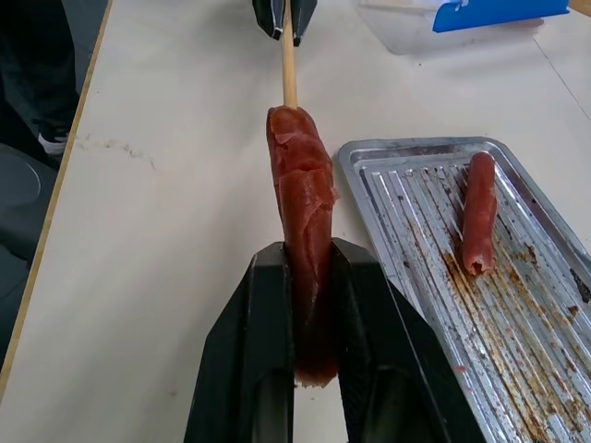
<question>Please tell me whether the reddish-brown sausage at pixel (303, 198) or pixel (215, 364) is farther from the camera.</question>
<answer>reddish-brown sausage at pixel (303, 198)</answer>
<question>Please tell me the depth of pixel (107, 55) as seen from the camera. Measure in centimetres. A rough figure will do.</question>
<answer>27</answer>
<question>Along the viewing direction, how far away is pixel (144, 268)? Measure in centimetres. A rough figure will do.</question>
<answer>19</answer>
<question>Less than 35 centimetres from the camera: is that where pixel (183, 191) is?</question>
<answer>Yep</answer>
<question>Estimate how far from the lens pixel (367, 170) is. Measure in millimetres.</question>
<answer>241</answer>
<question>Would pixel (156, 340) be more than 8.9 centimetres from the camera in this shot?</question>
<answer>Yep</answer>
